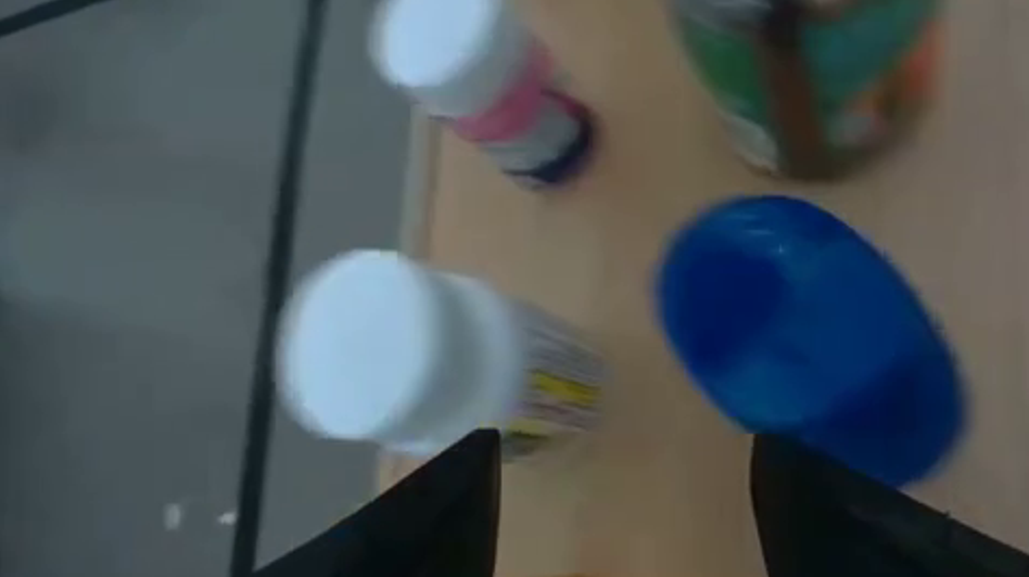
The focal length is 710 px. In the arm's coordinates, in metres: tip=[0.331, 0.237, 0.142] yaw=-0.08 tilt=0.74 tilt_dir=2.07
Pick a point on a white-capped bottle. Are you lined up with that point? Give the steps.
White-capped bottle: pixel (400, 356)
Spot straight below the gripper: (782, 495)
Offset right in the picture ≈ -0.060 m
Offset up in the picture ≈ 0.027 m
Picture right, in the arm's axes = (cos(yaw), sin(yaw)) = (cos(-0.08), sin(-0.08)) = (0.997, -0.080)
Picture up, in the arm's axes = (-sin(yaw), cos(yaw)) = (0.080, 0.997)
Move = offset right × picture right + offset up × picture up = -0.060 × (0.997, -0.080) + 0.027 × (0.080, 0.997) = (-0.058, 0.032) m
Goal = tip + move = (0.331, 0.237) + (-0.058, 0.032) = (0.273, 0.269) m
Distance to move = √((-0.058)² + 0.032²) = 0.066 m
Lined up (within 0.02 m)? 0.066 ≥ 0.02, so no
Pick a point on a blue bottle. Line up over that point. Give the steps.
Blue bottle: pixel (810, 365)
Spot straight below the gripper: (782, 495)
Offset right in the picture ≈ 0.024 m
Offset up in the picture ≈ 0.017 m
Picture right, in the arm's axes = (cos(yaw), sin(yaw)) = (cos(-0.08), sin(-0.08)) = (0.997, -0.080)
Picture up, in the arm's axes = (-sin(yaw), cos(yaw)) = (0.080, 0.997)
Move = offset right × picture right + offset up × picture up = 0.024 × (0.997, -0.080) + 0.017 × (0.080, 0.997) = (0.025, 0.015) m
Goal = tip + move = (0.331, 0.237) + (0.025, 0.015) = (0.356, 0.252) m
Distance to move = √(0.025² + 0.015²) = 0.029 m
Lined up before moving (within 0.02 m)? 0.029 ≥ 0.02, so no
